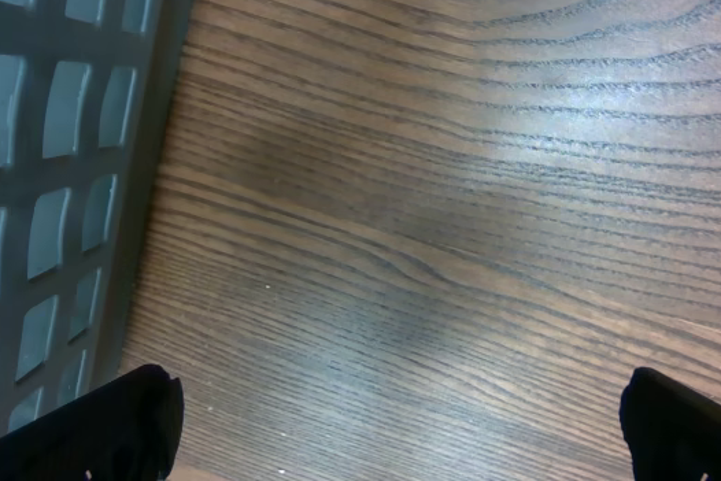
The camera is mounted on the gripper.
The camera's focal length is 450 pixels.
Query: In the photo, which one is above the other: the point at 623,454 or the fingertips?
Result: The fingertips.
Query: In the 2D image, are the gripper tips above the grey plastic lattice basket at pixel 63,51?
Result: No.
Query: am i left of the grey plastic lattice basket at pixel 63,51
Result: No.
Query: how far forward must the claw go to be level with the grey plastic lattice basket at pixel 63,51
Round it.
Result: Approximately 2 inches.
